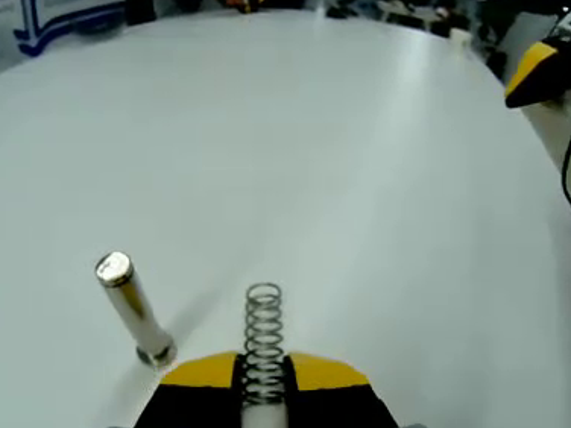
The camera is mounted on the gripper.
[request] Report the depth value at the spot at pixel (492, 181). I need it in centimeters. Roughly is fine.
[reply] About 24 centimeters from the camera.
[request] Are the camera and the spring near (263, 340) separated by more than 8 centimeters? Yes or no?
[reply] yes
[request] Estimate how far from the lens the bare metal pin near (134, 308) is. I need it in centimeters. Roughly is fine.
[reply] The depth is 9 centimeters.
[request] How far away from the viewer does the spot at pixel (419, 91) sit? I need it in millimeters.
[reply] I'd say 417 millimeters.
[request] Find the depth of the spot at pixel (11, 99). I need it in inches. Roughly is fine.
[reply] I'd say 14 inches.
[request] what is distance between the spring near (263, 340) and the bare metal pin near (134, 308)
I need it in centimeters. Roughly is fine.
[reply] My estimate is 6 centimeters.
